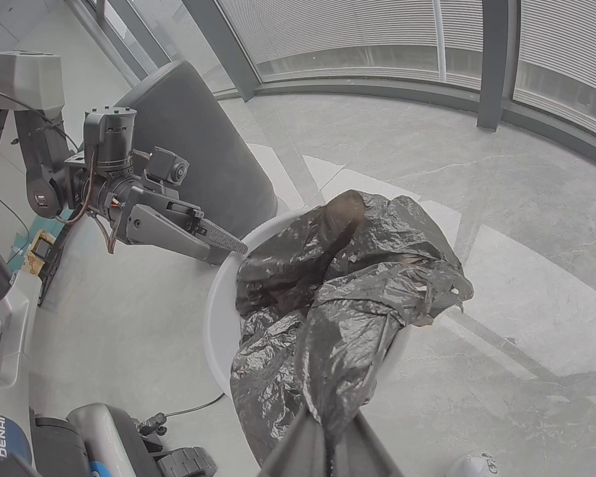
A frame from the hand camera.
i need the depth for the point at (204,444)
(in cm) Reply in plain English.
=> The distance from the camera to the point at (204,444) is 40.0 cm.
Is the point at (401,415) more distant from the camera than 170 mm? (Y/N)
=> Y.
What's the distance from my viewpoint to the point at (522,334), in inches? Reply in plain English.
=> The distance from the camera to the point at (522,334) is 9.5 in.
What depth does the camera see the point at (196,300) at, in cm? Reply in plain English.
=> The distance from the camera to the point at (196,300) is 65.4 cm.
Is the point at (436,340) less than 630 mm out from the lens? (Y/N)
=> Y.
